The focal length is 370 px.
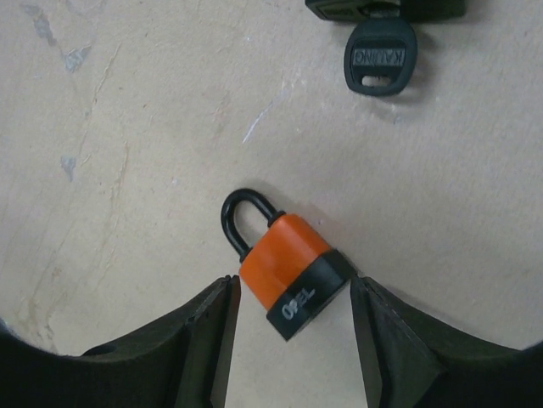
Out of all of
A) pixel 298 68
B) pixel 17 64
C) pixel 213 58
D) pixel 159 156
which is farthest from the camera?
pixel 17 64

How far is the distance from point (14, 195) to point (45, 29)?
0.131 meters

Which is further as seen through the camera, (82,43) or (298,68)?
(82,43)

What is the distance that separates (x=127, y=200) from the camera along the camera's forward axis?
0.240 m

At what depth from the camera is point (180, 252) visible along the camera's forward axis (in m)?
0.224

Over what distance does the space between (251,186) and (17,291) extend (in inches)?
10.26

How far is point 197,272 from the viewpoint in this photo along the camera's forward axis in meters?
0.220

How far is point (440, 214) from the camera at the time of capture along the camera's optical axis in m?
0.147

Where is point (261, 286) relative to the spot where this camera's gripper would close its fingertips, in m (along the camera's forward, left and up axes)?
(0.022, 0.014, -0.010)

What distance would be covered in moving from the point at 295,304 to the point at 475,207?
84mm

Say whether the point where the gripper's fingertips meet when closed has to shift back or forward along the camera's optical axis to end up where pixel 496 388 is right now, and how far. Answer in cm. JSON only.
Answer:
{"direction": "back", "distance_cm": 10.5}

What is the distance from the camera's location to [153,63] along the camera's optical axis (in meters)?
0.213

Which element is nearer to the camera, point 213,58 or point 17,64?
point 213,58

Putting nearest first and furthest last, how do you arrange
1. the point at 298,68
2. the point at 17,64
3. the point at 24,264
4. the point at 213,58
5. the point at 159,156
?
the point at 298,68, the point at 213,58, the point at 159,156, the point at 17,64, the point at 24,264

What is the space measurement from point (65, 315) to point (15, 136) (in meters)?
0.142

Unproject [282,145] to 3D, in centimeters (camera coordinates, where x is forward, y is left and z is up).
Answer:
(17.9, -0.5, 2.8)

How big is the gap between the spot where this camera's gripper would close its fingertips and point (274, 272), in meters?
0.020

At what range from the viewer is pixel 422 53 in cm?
14.2

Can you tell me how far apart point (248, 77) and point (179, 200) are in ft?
0.265

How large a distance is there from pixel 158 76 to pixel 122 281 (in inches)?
5.36

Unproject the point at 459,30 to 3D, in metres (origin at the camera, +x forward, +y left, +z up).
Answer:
(0.134, -0.071, 0.066)

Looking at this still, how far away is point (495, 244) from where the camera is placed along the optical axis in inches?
5.45

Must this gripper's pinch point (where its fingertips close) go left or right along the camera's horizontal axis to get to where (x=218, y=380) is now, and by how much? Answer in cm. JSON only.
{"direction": "left", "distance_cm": 2.5}

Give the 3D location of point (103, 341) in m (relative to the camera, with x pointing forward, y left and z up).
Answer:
(0.278, 0.123, -0.101)

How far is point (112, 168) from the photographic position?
0.798 ft

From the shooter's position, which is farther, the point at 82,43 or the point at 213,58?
the point at 82,43

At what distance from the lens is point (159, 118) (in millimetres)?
217
